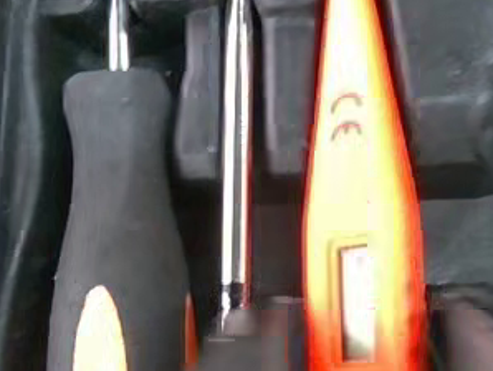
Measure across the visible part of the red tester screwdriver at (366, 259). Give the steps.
Actual size ~ 1.7 cm
Endpoints: (305, 261), (423, 258)
Size in pixels = sqrt((423 - 305)**2 + (261 - 258)**2) = 118 px
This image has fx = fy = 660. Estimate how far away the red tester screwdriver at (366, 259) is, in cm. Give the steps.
Depth = focal length * actual size / size in pixels = 660 * 1.7 / 118 = 9.5 cm
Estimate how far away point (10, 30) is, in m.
0.111
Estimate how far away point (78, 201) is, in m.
0.105
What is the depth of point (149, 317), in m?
0.100
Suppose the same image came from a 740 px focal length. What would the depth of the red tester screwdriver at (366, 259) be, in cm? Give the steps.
Depth = focal length * actual size / size in pixels = 740 * 1.7 / 118 = 10.7 cm
